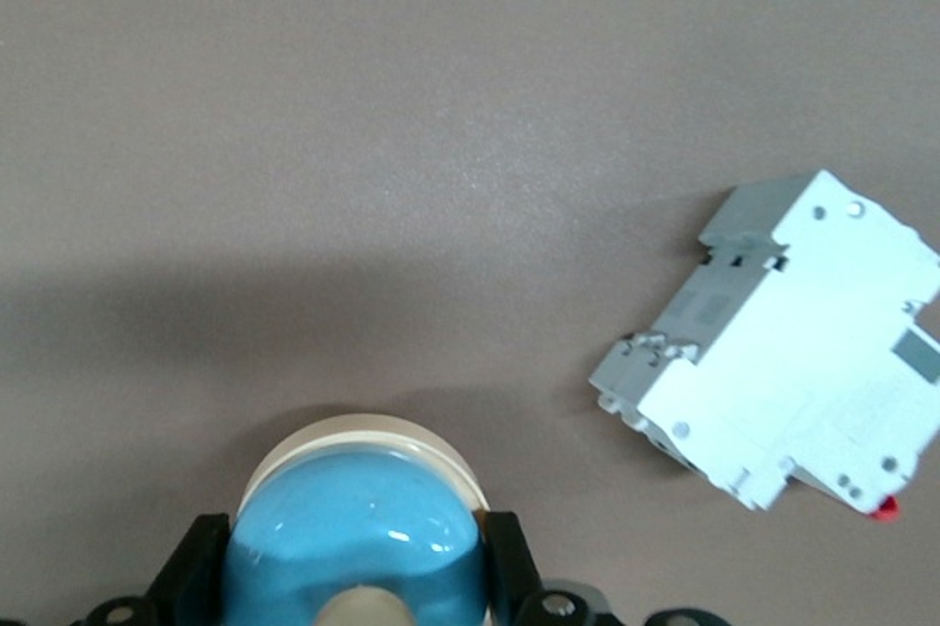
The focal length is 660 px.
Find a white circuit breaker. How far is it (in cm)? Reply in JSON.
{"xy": [779, 346], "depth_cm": 15.7}
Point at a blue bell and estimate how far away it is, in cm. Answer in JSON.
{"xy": [358, 575], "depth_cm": 12.6}
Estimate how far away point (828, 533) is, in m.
0.198
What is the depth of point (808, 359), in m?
0.158
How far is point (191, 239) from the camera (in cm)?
18.0
